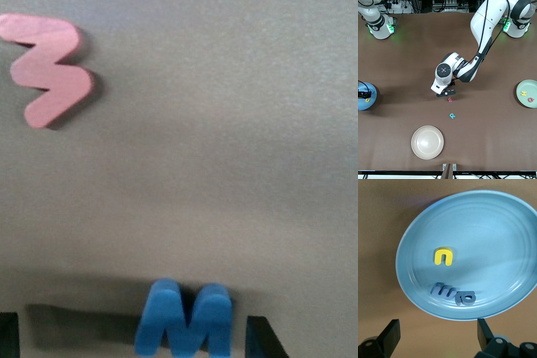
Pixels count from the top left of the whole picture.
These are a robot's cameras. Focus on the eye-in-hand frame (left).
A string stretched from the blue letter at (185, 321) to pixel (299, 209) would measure 2.5 inches.
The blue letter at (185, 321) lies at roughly 6.0 inches from the camera.
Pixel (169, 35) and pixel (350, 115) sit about 2.7 inches from each other.
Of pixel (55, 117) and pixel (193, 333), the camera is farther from pixel (193, 333).
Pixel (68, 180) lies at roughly 5.4 inches from the camera.
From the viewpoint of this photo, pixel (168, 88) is 5.2 inches away.
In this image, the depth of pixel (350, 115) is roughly 5.5 inches.
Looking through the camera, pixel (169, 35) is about 5.0 inches away.
